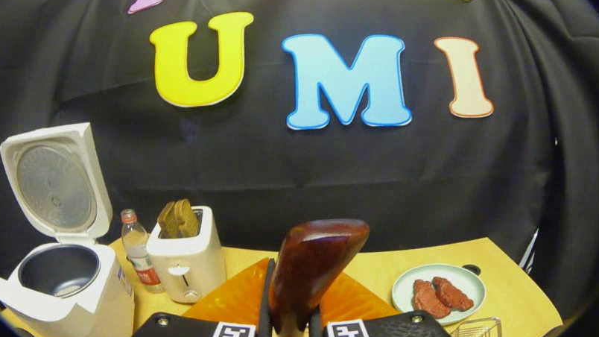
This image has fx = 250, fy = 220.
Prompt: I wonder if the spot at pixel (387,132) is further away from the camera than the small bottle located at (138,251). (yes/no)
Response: yes

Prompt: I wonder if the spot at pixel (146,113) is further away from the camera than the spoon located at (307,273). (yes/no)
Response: yes

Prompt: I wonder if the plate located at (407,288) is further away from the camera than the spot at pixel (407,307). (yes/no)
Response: yes

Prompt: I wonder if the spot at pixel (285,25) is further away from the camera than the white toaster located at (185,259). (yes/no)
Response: yes

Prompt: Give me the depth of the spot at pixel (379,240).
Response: 0.647 metres

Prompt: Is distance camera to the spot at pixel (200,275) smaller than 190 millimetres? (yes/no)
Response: no

